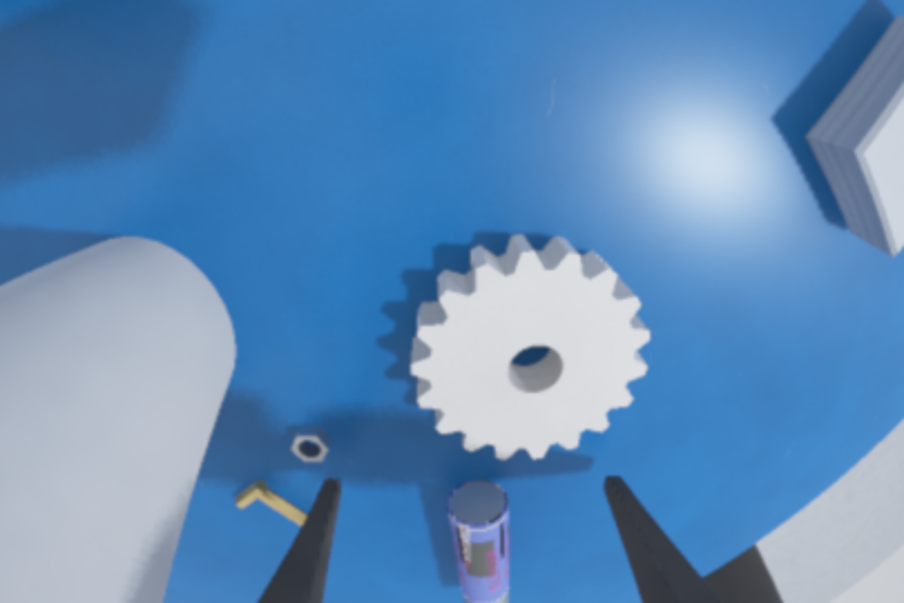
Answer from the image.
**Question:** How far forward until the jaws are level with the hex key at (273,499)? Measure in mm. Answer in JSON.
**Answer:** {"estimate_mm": 7}

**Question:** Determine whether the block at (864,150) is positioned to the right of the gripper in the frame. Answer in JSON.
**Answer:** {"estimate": true}

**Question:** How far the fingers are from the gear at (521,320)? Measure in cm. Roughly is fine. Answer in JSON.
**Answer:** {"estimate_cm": 6}

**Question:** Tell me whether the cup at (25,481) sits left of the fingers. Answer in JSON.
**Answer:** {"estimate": true}

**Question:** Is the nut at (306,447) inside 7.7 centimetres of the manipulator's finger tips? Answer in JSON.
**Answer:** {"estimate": true}

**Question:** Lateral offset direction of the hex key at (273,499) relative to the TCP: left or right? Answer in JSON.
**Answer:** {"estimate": "left"}

